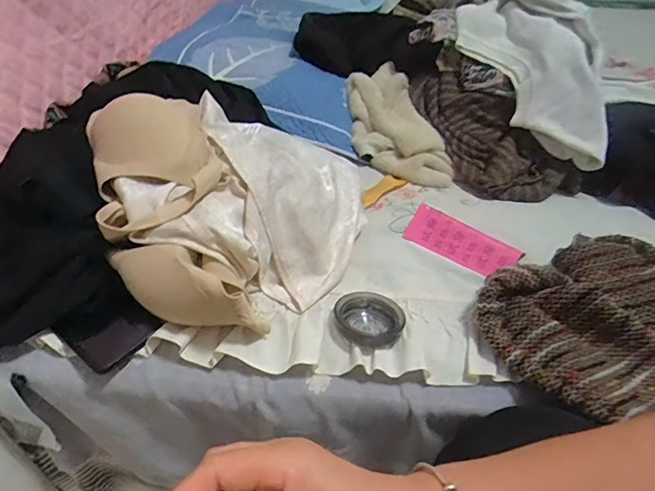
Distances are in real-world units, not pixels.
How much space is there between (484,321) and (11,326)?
47.6 centimetres

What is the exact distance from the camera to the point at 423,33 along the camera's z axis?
2.890ft

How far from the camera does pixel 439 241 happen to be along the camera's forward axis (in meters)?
0.612

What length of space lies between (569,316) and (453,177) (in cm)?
34.8

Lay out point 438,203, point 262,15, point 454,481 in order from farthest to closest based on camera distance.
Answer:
point 262,15
point 438,203
point 454,481

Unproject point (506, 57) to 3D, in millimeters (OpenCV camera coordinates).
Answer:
(330, -348, 858)

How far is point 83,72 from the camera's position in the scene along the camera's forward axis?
2.381 feet

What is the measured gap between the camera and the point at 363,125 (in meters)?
0.818

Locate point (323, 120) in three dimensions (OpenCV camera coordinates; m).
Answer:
(-0.006, -0.213, 0.792)

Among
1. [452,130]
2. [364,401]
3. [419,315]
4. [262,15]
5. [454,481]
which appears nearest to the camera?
[454,481]

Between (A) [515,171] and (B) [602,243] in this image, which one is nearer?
(B) [602,243]

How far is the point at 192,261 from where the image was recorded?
465mm

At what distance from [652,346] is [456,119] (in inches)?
19.73

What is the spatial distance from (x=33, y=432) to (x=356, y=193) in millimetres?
466

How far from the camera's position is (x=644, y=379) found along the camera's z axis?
1.430 ft

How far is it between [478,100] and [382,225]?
355 millimetres

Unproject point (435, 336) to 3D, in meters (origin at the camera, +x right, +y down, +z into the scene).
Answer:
(0.114, 0.096, 0.489)

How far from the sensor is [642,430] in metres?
0.311

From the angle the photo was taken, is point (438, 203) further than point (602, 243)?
Yes

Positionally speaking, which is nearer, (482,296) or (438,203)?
(482,296)

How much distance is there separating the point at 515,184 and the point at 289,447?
61.8 centimetres

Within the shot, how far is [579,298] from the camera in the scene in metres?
0.464

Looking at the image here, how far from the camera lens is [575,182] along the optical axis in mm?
778
